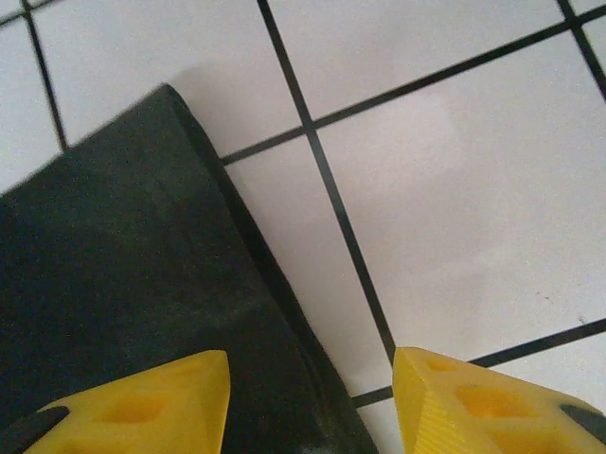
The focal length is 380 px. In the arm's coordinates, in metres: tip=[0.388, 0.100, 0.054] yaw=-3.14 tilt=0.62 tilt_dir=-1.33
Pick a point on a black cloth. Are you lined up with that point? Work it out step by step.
Black cloth: at (105, 266)
Spot straight below the gripper: (329, 342)
Offset right in the picture ≈ -0.088 m
Offset up in the picture ≈ 0.028 m
Picture right, in the arm's axes = (cos(yaw), sin(yaw)) = (cos(-3.14), sin(-3.14)) = (-1.000, -0.002)
Picture up, in the arm's axes = (-sin(yaw), cos(yaw)) = (0.002, -1.000)
Move = offset right × picture right + offset up × picture up = -0.088 × (-1.000, -0.002) + 0.028 × (0.002, -1.000) = (0.088, -0.028) m
New position = tip + move = (0.388, 0.100) + (0.088, -0.028) = (0.476, 0.072) m
Distance to move = √(0.088² + (-0.028)²) = 0.092 m
Lined up (within 0.02 m)? 0.092 ≥ 0.02, so no
